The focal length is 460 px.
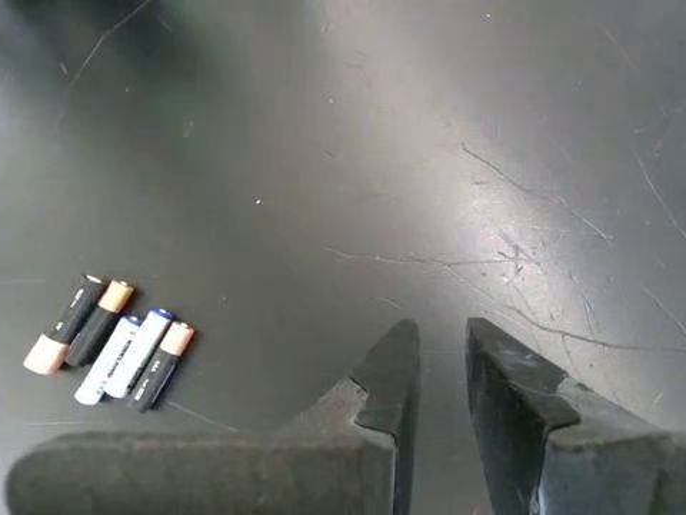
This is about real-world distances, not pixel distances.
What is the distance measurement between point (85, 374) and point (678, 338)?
0.281 m

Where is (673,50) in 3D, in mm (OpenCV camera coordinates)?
(169, -106, 219)

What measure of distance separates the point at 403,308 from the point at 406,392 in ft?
0.493

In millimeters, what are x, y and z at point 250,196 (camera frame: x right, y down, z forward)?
(-47, -31, 247)

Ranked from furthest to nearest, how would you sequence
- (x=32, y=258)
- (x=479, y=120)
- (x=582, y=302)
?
(x=32, y=258) → (x=479, y=120) → (x=582, y=302)

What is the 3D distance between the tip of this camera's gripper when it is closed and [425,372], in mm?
109

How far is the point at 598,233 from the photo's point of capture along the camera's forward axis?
207 millimetres

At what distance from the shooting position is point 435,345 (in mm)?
212

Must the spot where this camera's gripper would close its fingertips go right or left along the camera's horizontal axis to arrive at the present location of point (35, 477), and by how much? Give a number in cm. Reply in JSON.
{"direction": "left", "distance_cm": 4.6}

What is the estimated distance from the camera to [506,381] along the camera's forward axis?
71 mm

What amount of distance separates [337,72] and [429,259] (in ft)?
0.379

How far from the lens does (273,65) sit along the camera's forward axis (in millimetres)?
263

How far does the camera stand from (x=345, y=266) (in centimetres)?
22.9

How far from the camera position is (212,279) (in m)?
0.241

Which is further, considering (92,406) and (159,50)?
(159,50)

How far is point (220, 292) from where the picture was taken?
239 mm

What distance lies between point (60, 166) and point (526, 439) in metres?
0.288

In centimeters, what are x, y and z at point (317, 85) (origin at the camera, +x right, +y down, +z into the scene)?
(-1.3, -9.3, 25.5)

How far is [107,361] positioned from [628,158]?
269 mm

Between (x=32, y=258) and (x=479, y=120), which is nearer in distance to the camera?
(x=479, y=120)

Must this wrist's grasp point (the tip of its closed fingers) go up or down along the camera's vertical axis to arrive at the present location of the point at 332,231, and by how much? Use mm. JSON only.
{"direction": "up", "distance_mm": 32}

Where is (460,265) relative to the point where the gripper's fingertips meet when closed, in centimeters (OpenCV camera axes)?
(3.4, -1.5, 11.0)

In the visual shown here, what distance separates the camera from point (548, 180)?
21.8 cm

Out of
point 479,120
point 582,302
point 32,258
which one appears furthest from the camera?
point 32,258

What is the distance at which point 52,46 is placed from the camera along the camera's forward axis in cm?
29.6

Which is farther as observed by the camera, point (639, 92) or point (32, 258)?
point (32, 258)

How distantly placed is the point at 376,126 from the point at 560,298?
126 mm
